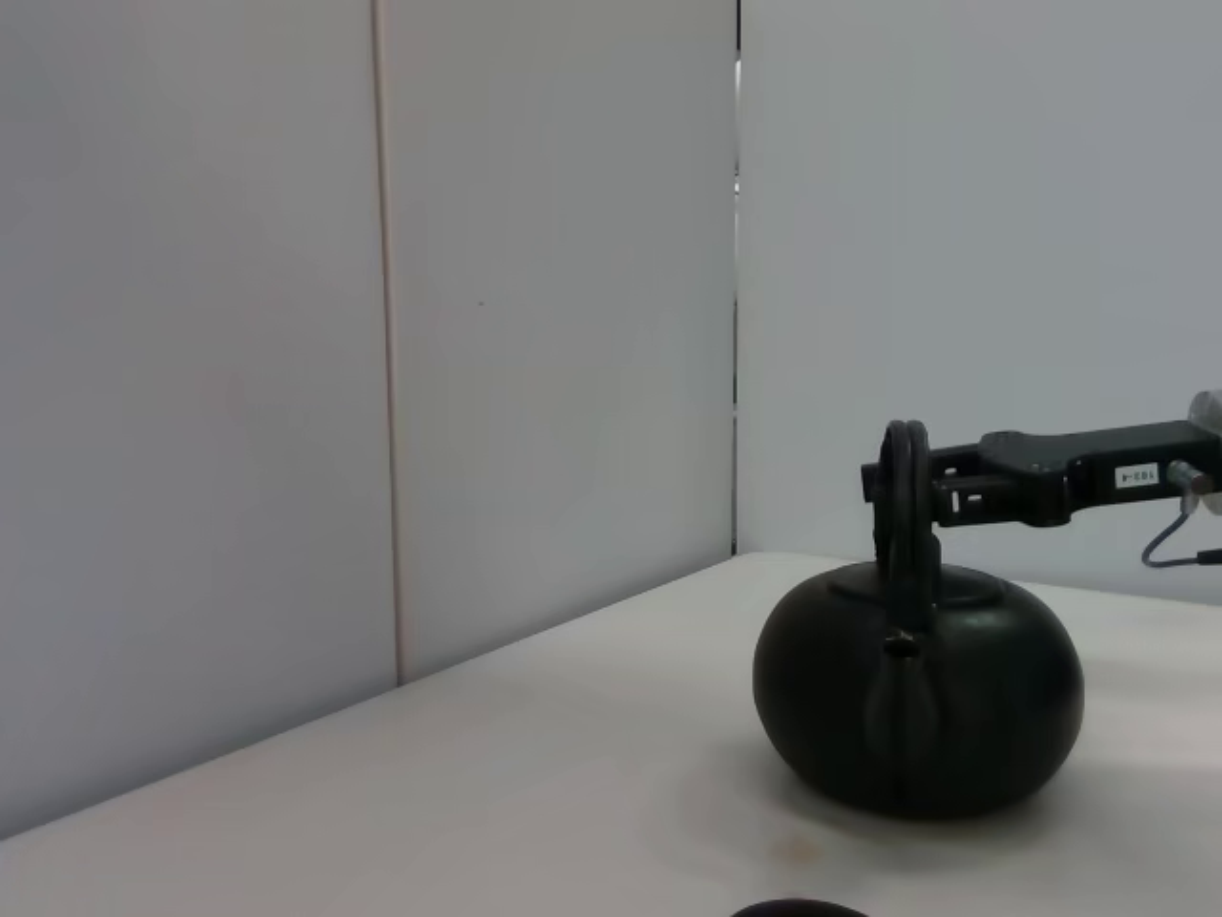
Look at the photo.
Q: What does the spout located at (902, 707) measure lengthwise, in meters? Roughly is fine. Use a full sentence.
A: The longest visible dimension of the spout located at (902, 707) is 0.05 m.
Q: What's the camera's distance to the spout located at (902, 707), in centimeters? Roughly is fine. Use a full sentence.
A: From the lens, the spout located at (902, 707) is about 44 cm away.
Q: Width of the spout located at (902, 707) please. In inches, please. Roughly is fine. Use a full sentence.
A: The span of the spout located at (902, 707) from edge to edge is 1 in.
